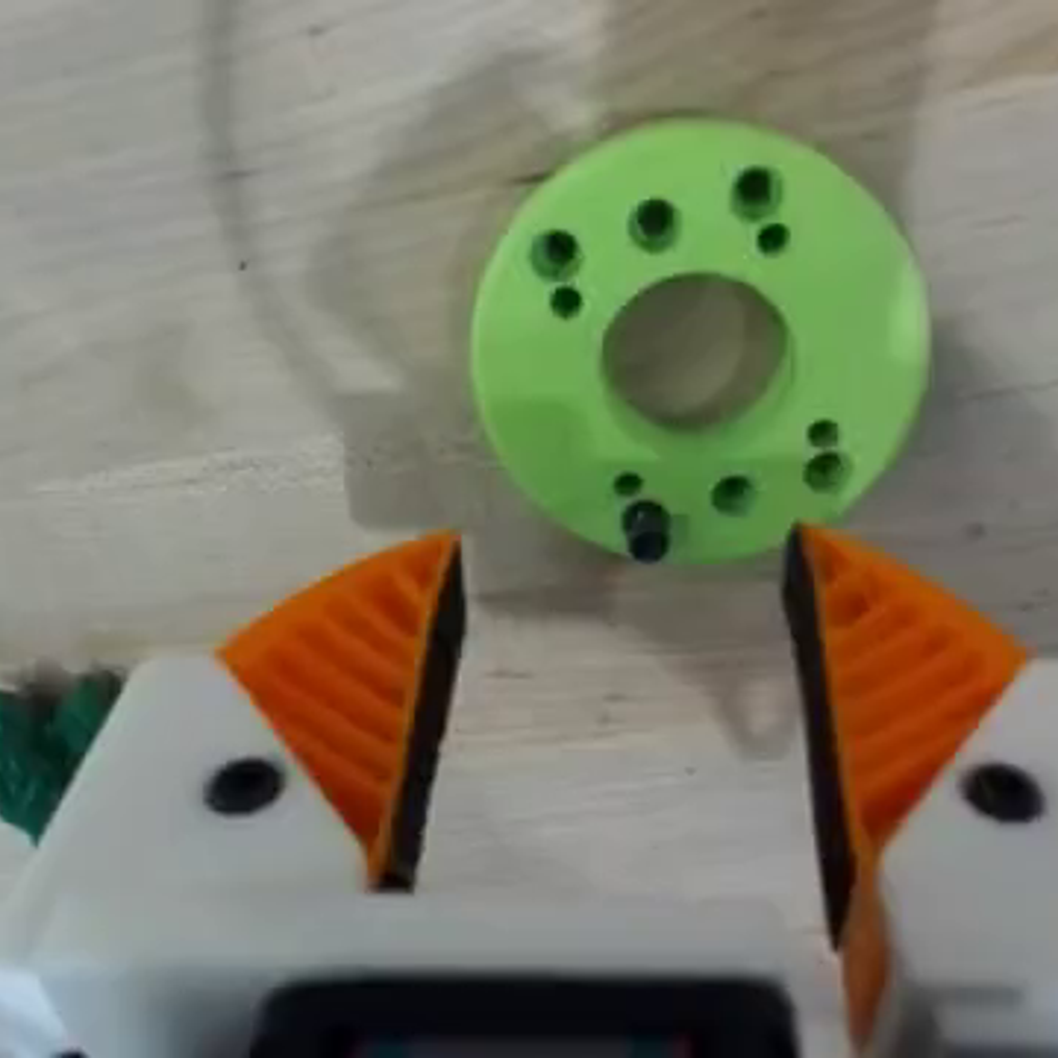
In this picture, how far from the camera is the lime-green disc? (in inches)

7.6 inches.

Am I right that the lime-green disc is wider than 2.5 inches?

yes

